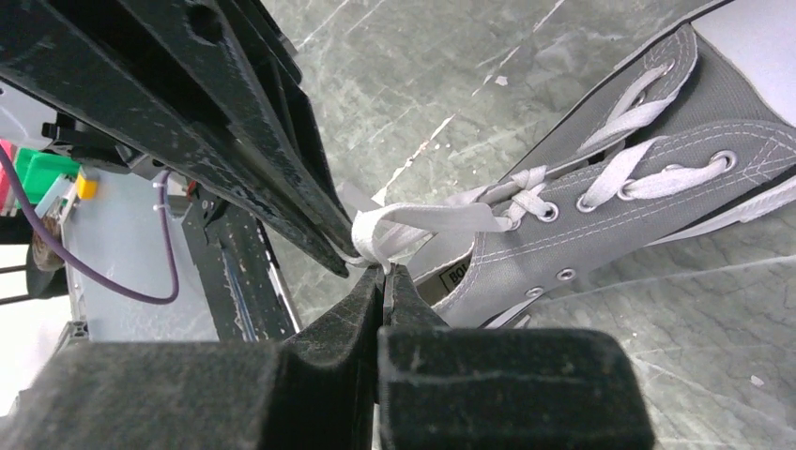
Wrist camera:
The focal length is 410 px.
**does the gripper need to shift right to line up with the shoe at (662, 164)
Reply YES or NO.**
YES.

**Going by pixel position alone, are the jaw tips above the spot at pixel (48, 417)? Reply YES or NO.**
YES.

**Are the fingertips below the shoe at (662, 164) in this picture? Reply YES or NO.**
YES.

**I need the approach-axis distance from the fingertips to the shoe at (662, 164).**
About 36 millimeters.

